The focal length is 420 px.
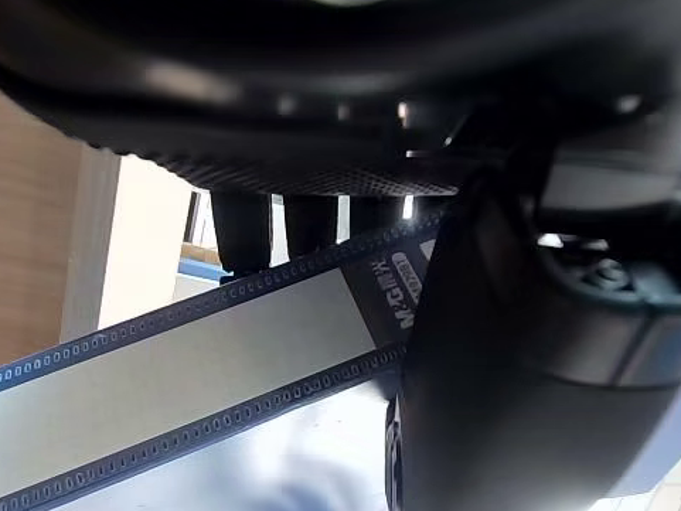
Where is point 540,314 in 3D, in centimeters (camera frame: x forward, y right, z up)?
(4.3, 2.1, -0.6)

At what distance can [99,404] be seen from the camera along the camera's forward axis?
0.094m

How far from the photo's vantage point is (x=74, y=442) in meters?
0.090

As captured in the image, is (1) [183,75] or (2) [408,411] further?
(2) [408,411]

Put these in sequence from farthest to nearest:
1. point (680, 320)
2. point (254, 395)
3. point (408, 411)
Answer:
point (254, 395)
point (408, 411)
point (680, 320)

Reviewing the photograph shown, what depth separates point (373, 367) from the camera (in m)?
0.090

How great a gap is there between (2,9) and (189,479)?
0.090m

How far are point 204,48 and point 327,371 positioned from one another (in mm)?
67

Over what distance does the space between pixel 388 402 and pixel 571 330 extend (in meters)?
0.062

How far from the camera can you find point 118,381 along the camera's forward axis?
9.7 centimetres

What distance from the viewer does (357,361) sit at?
0.092 meters

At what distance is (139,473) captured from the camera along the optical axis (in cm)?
8.5

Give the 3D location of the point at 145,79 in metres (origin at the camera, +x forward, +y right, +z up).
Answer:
(0.047, -0.021, 0.018)

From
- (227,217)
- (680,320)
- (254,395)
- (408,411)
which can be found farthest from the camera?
(227,217)

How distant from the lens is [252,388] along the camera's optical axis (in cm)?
9.1

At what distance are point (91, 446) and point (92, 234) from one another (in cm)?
14.2

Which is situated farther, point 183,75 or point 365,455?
point 365,455

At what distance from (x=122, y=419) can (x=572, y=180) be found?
9.7cm

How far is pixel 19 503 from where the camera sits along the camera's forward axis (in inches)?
3.34

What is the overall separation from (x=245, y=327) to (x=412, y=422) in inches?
1.94

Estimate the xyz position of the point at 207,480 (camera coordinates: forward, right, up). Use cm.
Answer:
(9.5, -3.1, -5.3)

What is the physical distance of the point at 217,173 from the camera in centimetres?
7.2
